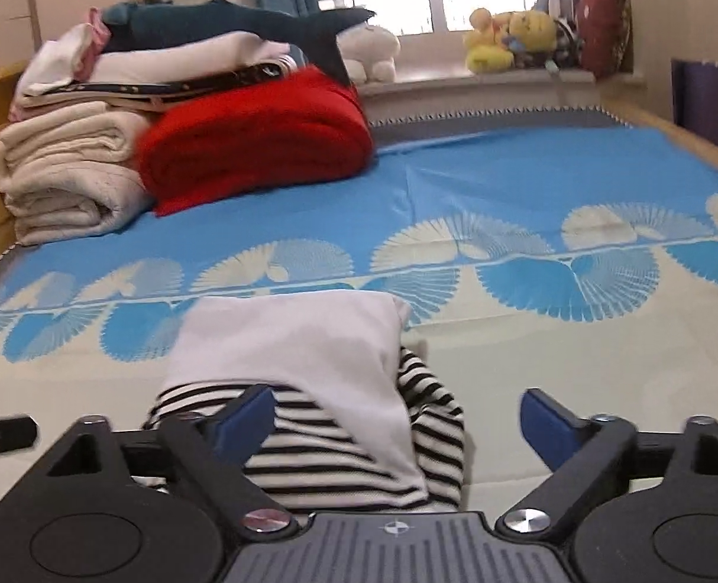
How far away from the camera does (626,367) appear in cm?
37.3

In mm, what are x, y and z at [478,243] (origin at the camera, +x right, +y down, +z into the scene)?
(176, -71, 635)

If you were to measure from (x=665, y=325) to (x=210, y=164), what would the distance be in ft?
3.075

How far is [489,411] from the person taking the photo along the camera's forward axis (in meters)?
0.369

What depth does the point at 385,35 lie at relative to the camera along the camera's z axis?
130.4 centimetres

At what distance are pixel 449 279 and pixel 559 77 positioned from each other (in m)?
1.084

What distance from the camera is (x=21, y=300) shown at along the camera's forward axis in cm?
78.8

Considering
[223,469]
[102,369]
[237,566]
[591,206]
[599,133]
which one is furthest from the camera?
[599,133]

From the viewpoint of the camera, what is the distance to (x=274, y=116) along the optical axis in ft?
2.911

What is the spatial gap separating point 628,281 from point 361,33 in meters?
1.217

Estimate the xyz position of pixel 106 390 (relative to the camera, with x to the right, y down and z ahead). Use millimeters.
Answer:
(-329, 127, 495)

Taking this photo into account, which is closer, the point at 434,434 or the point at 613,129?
the point at 434,434

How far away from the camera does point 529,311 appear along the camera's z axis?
1.575 feet

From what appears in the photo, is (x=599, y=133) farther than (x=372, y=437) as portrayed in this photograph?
Yes

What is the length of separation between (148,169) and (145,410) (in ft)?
2.321

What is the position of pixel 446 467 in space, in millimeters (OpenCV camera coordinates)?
(62, 130, 302)

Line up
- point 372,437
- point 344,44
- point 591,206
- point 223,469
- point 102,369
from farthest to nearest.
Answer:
point 344,44 > point 591,206 > point 102,369 > point 372,437 > point 223,469

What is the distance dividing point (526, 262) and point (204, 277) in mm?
501

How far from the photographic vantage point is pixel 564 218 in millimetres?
653

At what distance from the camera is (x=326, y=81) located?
102.2 cm

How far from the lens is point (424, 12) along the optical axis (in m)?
1.872

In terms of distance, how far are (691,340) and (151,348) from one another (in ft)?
2.172

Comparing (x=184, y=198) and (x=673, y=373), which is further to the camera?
(x=184, y=198)
